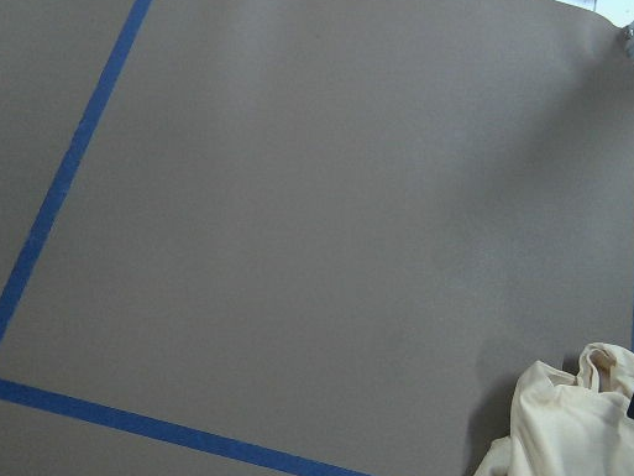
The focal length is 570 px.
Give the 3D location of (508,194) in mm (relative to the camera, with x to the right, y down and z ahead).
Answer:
(137, -31, 410)

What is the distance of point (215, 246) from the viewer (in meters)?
0.352

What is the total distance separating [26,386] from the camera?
307 millimetres

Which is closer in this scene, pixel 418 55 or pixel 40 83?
pixel 40 83

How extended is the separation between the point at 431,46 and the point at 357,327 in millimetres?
223

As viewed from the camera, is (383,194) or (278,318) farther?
(383,194)

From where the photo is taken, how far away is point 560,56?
0.460 metres

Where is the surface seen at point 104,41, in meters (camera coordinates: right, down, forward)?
(-0.137, -0.127, 0.377)

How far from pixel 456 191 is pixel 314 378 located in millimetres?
165

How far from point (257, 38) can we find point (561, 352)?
0.978 feet

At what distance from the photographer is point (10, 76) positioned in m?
0.356

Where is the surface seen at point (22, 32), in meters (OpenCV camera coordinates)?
(-0.185, -0.129, 0.366)

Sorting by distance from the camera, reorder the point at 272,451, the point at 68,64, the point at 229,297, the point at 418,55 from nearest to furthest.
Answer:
the point at 272,451 → the point at 229,297 → the point at 68,64 → the point at 418,55

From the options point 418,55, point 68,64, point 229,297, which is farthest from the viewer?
point 418,55

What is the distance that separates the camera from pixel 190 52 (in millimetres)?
388

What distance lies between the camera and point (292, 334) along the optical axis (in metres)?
0.346

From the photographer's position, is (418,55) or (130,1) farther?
(418,55)

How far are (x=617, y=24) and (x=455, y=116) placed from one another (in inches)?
7.45

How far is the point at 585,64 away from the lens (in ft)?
1.520

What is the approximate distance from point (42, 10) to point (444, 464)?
37.9cm

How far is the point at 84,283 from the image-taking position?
32.9cm

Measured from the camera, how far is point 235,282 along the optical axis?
34.8 centimetres

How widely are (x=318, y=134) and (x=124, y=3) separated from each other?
155 mm
